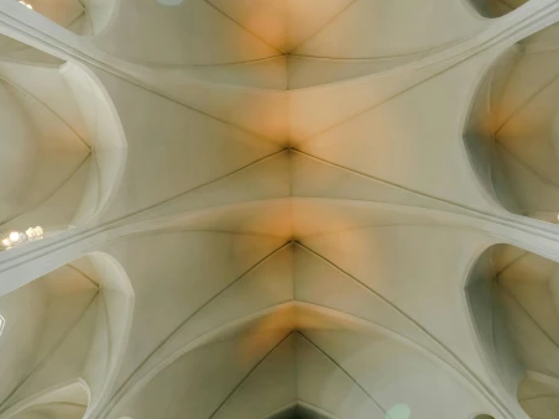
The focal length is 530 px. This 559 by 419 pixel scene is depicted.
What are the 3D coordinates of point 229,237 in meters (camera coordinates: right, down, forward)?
(-1.08, 0.59, 11.38)

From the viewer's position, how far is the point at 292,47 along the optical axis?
11.4 metres

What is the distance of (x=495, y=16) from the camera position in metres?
8.46

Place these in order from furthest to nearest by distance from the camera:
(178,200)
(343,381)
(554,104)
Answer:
(343,381)
(178,200)
(554,104)

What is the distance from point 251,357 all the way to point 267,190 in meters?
3.82

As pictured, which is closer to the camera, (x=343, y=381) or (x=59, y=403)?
(x=59, y=403)

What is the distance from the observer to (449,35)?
28.8ft

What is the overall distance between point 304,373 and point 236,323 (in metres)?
2.54

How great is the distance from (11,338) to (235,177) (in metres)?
5.03

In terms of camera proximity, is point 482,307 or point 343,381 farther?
point 343,381

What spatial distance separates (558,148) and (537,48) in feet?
5.56

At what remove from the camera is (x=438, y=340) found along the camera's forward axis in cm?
981

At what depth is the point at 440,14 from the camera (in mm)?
8875

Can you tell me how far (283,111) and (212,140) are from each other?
1.64 metres

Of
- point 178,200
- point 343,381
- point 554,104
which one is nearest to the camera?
point 554,104

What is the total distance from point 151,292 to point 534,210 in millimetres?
6770

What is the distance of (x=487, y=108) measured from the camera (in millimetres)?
8907

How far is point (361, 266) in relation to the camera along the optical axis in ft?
36.8

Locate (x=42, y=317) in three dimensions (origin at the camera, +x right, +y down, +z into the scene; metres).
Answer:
(-4.08, 1.84, 9.15)

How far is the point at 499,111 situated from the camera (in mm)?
9001

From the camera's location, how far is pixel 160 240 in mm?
9963

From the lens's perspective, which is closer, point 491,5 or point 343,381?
point 491,5

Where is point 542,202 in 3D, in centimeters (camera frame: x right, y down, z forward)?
(419, -13, 854)
